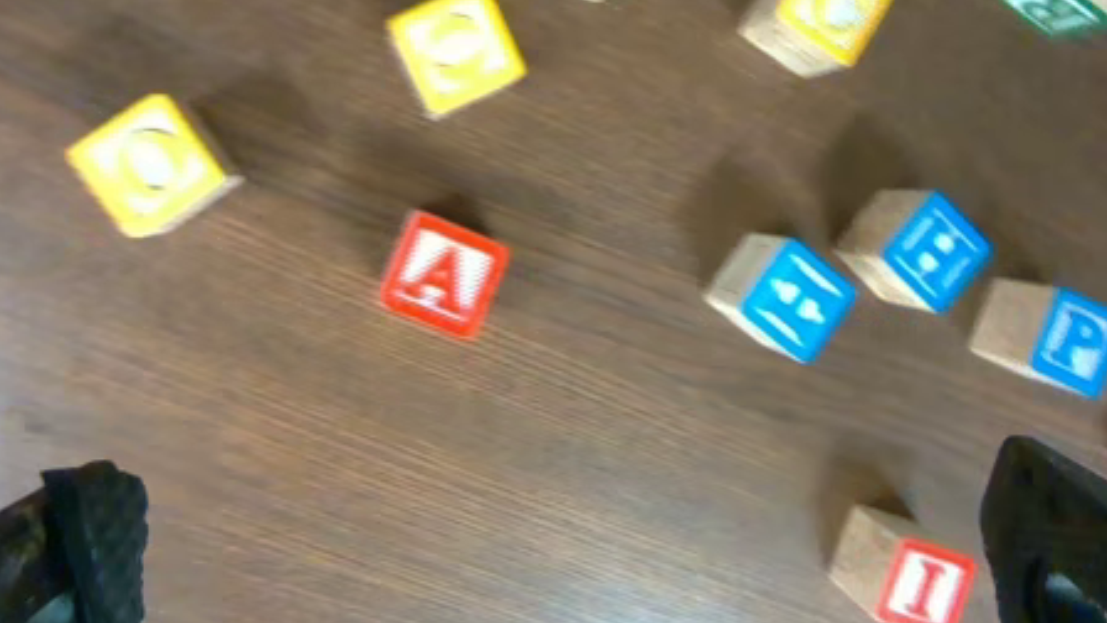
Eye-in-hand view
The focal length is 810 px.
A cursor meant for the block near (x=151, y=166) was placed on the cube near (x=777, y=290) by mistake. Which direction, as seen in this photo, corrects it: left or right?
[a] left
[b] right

[a] left

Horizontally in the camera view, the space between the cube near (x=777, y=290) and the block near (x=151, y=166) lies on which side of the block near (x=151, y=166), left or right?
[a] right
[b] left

[a] right

